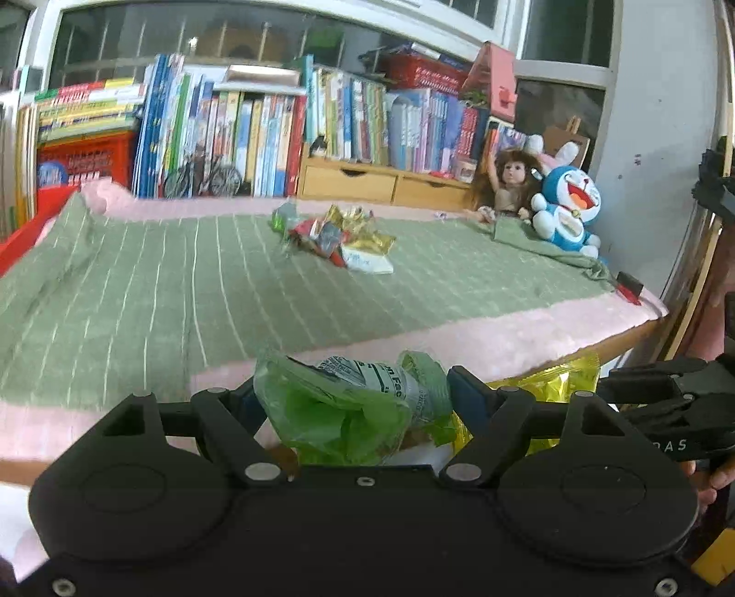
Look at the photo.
(1) How far does the camera sit from the spot at (178, 192)? (Unit: millimetres) A rough figure will do. Tell me briefly.
Solution: 597 mm, roughly.
(2) is the spot at (234, 429) closer than 120 mm to the camera
True or false?
Solution: True
(3) Could you estimate how far the spot at (552, 189) is from the camera? (Unit: millimetres) A rough figure will do. Tell me briefly.
Solution: About 719 mm.
(4) Estimate how far the spot at (546, 140) lies from the spot at (234, 429) in the physical scene. (Unit: millimetres) A rough figure will do. Tell me briefly.
Solution: Roughly 1105 mm in a straight line.
(5) I'm trying to figure out if the spot at (469, 29) or the spot at (200, 233) is closer to the camera. Which? Tell me briefly.
Solution: The spot at (200, 233), by the look of it.
(6) How far off is the spot at (178, 192) from the spot at (552, 189)? (Unit: millimetres) A rough figure will do. Tell me briefly.
Solution: 839 mm or so.
(7) Now find how far the spot at (308, 214) is from the spot at (200, 233). (Unit: millimetres) A rough figure will do. Tell me briefly.
Solution: Around 222 mm.
(8) I'd like to know which is nearer the camera: the spot at (308, 214) or the spot at (546, 140). Tell me briefly.
Solution: Should be the spot at (308, 214).
